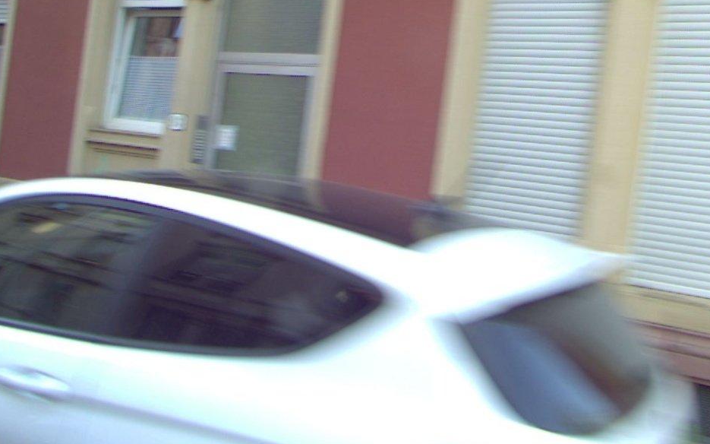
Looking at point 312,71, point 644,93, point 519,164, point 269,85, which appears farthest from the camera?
point 269,85

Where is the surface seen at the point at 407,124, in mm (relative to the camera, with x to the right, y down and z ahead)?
(410, -747, 5892)

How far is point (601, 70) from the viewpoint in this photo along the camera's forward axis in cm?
523

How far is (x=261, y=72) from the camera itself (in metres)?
6.86

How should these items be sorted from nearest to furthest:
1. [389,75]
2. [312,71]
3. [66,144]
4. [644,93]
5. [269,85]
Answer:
[644,93] < [389,75] < [312,71] < [269,85] < [66,144]

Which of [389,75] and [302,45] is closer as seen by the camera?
[389,75]

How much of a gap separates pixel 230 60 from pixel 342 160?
5.63ft

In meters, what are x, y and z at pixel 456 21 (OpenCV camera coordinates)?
(0.78, -1.48, 5.68)

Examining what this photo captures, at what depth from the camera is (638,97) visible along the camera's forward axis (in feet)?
16.6

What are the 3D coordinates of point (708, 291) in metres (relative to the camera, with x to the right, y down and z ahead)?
(2.32, 0.43, 4.95)

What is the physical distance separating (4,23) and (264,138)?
11.1 feet

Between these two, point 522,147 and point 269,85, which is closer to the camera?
point 522,147

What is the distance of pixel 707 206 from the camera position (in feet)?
16.3

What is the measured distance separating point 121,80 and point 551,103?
186 inches

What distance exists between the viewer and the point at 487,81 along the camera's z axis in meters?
5.75

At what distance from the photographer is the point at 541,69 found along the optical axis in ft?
18.2

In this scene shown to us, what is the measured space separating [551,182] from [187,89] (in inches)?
139

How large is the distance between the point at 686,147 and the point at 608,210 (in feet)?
2.17

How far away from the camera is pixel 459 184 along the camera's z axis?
5707 mm

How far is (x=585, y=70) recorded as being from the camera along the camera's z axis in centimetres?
540

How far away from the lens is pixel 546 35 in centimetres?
554

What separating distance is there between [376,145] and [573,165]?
1551mm

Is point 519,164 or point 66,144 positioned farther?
point 66,144
